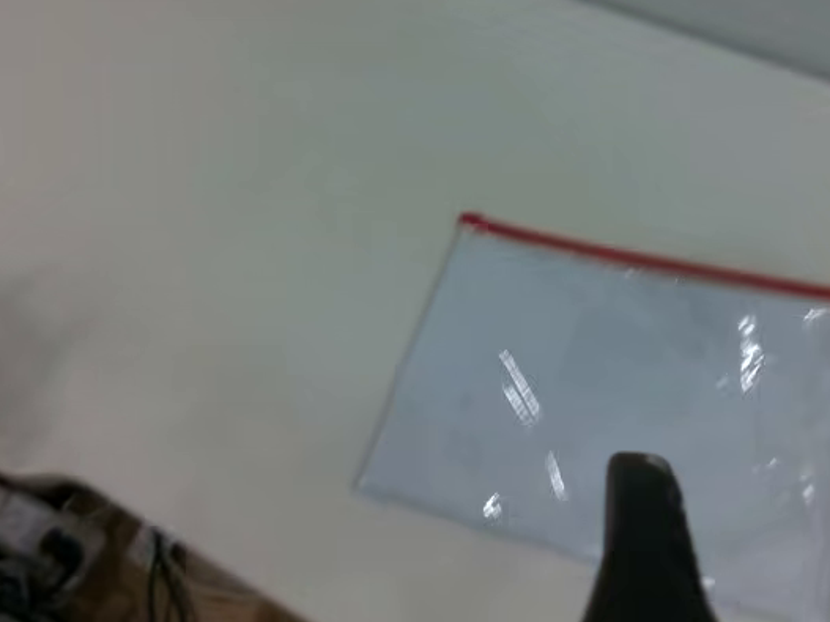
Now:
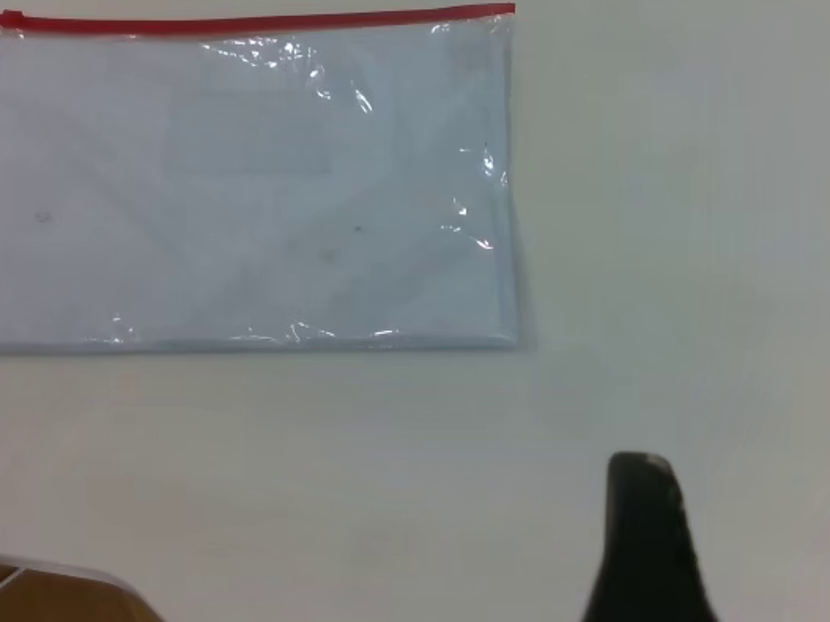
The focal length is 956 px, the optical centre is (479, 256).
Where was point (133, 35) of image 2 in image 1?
[568, 253]
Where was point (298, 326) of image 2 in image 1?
hidden
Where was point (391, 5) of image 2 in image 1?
[788, 268]
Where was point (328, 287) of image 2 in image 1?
hidden
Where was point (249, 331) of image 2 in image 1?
[594, 548]
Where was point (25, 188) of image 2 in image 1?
[461, 370]
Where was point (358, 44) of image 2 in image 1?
[748, 302]
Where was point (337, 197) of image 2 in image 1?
[694, 447]
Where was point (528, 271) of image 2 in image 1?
out of view
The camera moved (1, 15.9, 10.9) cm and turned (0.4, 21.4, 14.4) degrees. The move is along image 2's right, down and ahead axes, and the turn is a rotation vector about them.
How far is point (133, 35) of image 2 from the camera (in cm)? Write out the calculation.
In image 1: (568, 253)
Lens distortion: small
Without the rotation = (568, 253) rotated by (-0.4, -21.4, -14.4) degrees = (204, 283)
Parallax in y = 283 - 35 = 248 px
Pixels from centre = 283 - 256 = 27 px
Depth = (focal length · move down - pixels from centre · move ahead) / parallax = (956 · 15.9 - 27 · 10.9) / 248 = (15200.4 - 294.3) / 248 = 14906.1 / 248 = 60.1 cm
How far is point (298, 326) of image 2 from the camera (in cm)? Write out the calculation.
In image 1: hidden, so can't triangulate
Depth by eye ≈ 51.1 cm
